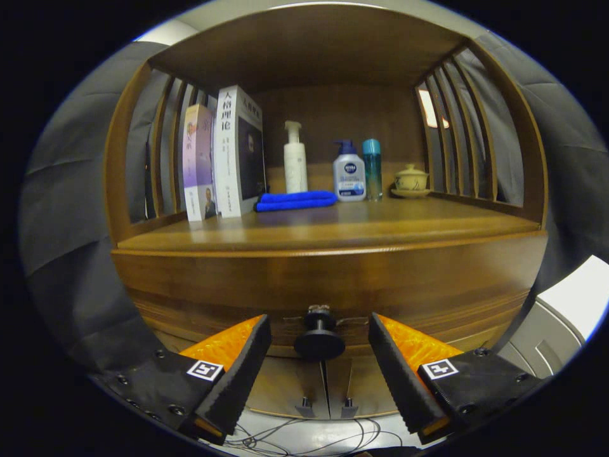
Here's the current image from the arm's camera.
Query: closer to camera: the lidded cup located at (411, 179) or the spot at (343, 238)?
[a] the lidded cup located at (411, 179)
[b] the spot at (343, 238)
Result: [b] the spot at (343, 238)
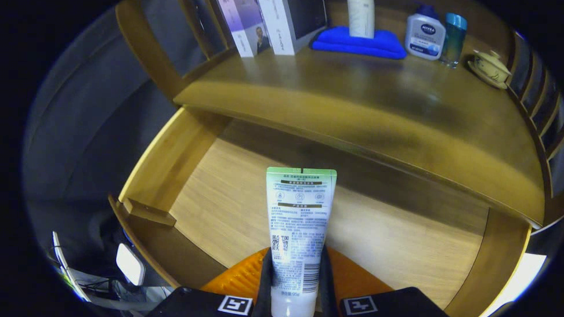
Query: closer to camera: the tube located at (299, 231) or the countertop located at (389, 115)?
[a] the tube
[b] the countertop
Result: [a] the tube
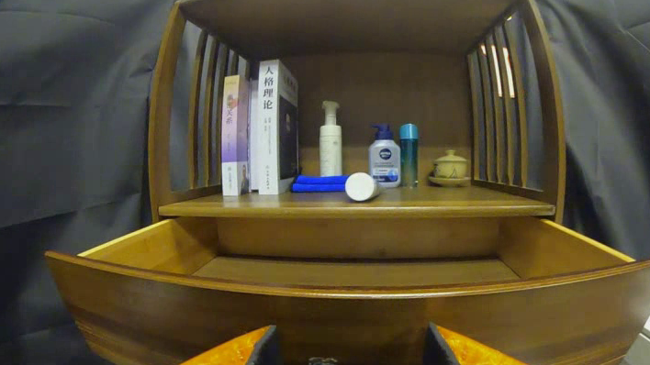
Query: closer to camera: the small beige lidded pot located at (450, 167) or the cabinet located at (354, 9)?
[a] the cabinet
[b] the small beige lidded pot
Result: [a] the cabinet
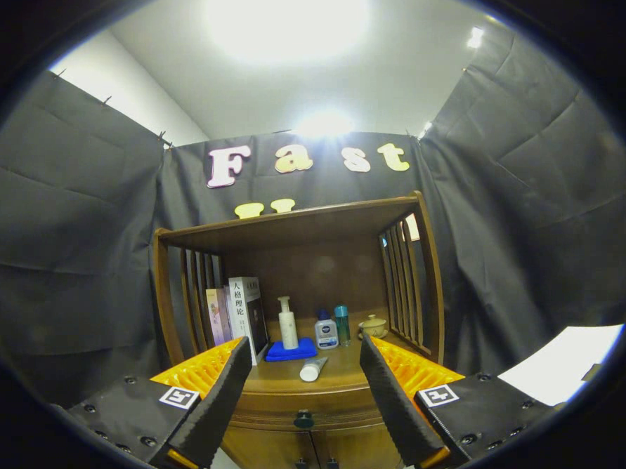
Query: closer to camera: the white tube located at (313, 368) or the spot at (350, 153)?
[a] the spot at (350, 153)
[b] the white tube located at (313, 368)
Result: [b] the white tube located at (313, 368)
